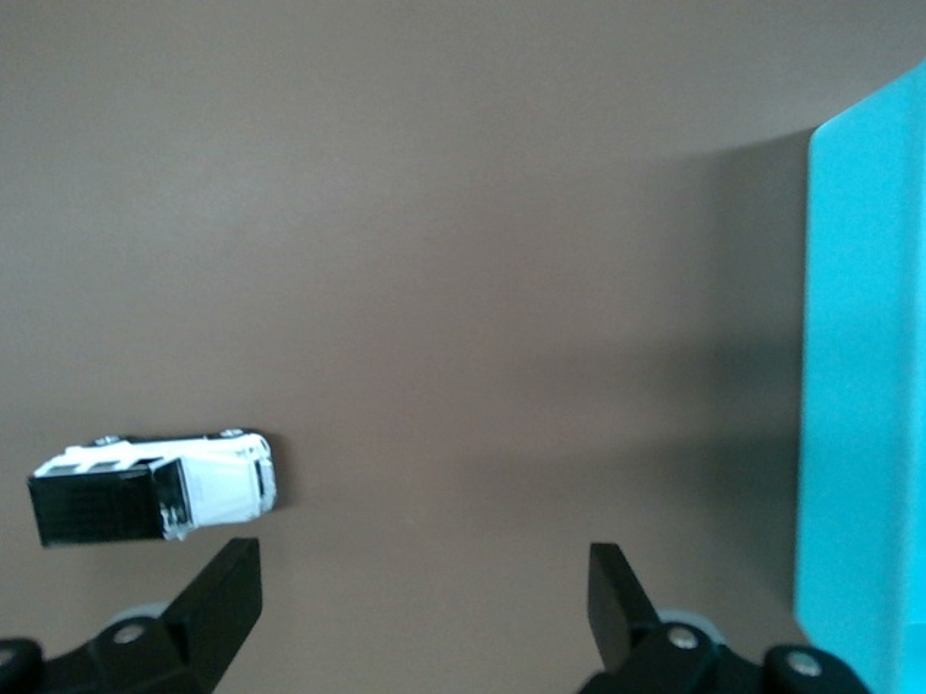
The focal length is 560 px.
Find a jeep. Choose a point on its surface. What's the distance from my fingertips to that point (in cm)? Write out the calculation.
Where the fingertips would meet: pixel (429, 553), depth ≈ 16.4 cm
Jeep: pixel (152, 482), depth ≈ 30.0 cm
Forward = object depth − fingertip depth = 30.0 − 16.4 = 13.6 cm
Right of the fingertips ≈ -15.8 cm
Down from the fingertips ≈ 1.2 cm
Total distance = √(forward² + right² + down²) = √(13.6² + (-15.8)² + 1.2²) = 20.9 cm
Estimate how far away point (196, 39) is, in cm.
30.8
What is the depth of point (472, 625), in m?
0.356
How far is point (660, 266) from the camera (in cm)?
31.7
